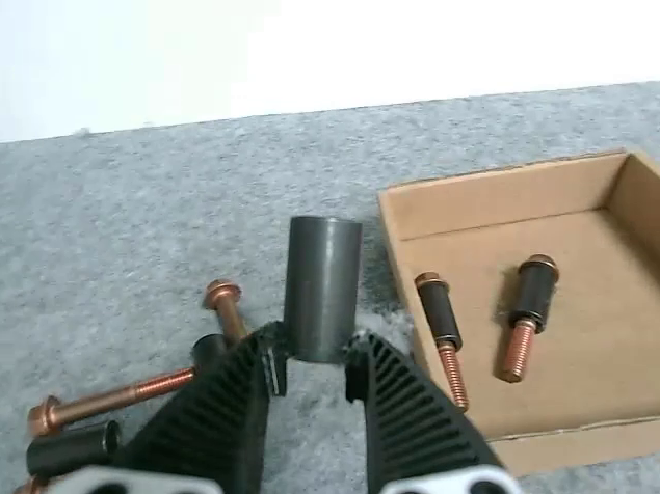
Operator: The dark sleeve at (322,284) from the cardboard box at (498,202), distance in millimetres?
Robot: 194 mm
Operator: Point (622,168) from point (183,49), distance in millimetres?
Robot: 349 mm
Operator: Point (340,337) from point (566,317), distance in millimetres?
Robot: 164 mm
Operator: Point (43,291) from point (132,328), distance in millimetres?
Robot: 77 mm
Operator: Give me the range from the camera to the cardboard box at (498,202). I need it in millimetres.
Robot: 281 mm
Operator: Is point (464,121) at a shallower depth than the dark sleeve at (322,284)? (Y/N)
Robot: N
